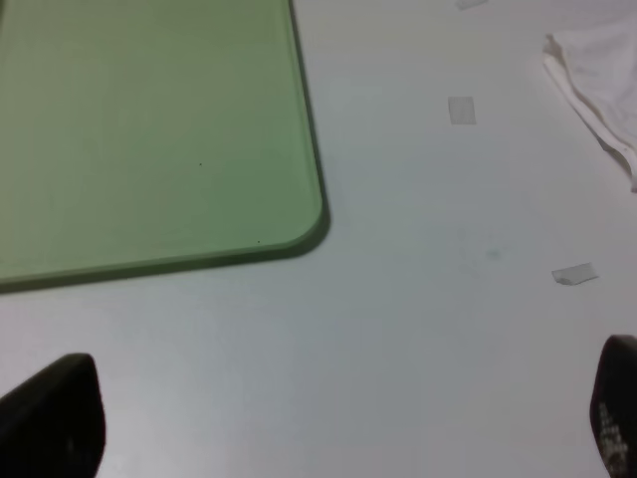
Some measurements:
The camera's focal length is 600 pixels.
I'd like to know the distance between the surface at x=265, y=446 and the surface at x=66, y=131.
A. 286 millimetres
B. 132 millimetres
A
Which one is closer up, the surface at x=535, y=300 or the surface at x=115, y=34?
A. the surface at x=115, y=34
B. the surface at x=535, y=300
B
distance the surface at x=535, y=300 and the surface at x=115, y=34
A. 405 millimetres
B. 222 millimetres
A
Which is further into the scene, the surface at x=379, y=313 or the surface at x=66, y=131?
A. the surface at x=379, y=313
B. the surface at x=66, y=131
B
